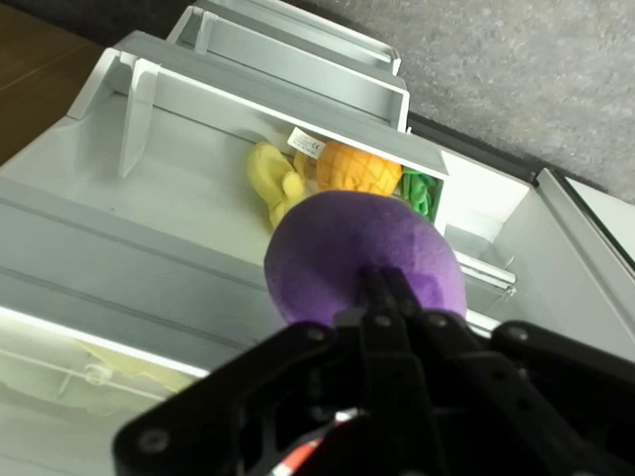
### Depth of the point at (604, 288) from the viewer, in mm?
Roughly 995 mm from the viewpoint.

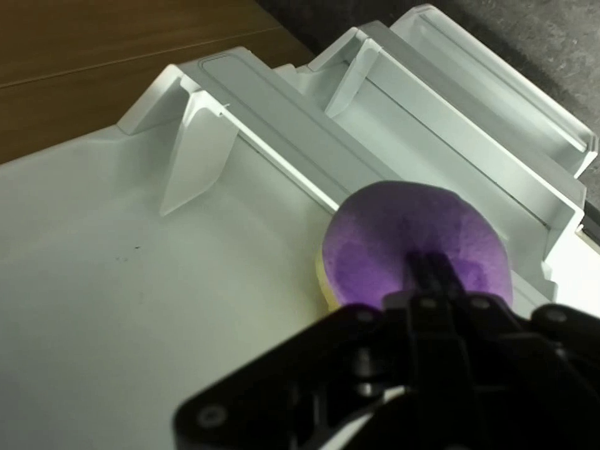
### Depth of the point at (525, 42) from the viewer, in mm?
Roughly 1031 mm from the viewpoint.

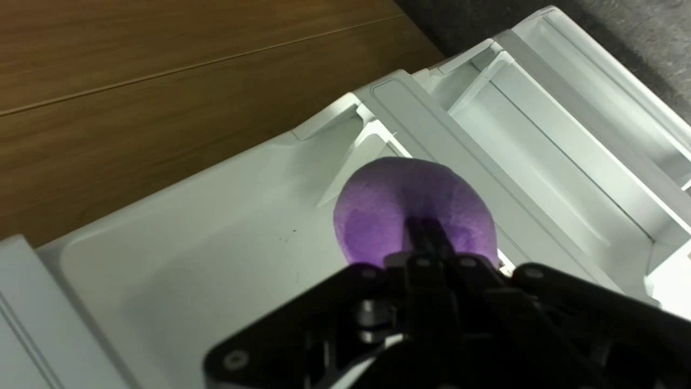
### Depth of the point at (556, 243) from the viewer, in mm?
Roughly 355 mm from the viewpoint.

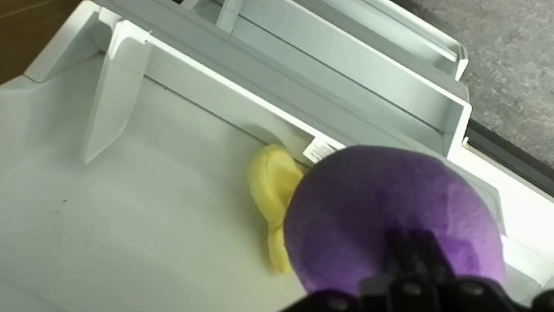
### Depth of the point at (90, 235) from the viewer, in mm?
Roughly 461 mm from the viewpoint.

